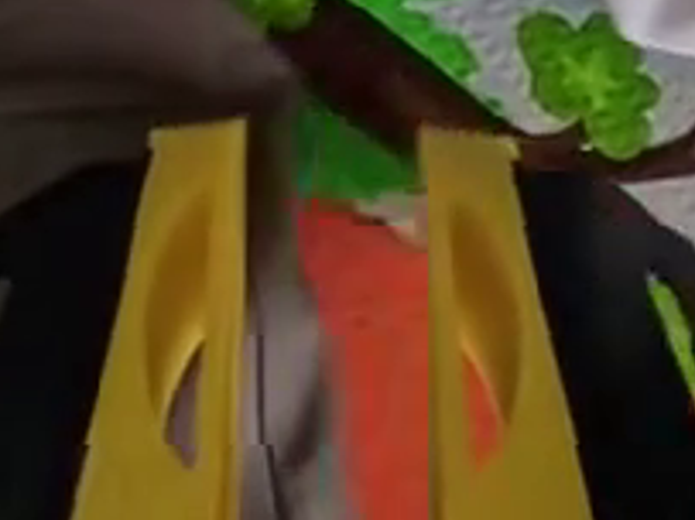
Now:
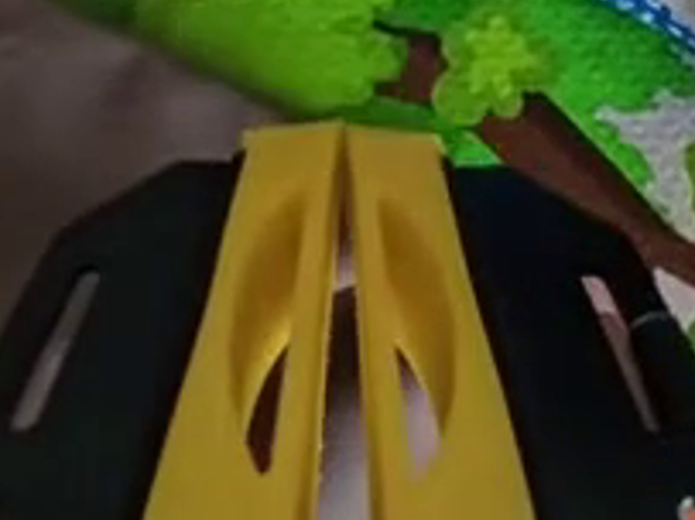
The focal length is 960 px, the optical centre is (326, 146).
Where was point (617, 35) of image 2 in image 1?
out of view
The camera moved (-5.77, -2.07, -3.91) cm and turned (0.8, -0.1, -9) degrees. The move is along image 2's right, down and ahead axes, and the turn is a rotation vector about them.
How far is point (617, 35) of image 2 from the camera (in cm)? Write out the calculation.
Same point in image 1: out of view, so can't triangulate
Depth ~ 30.6 cm
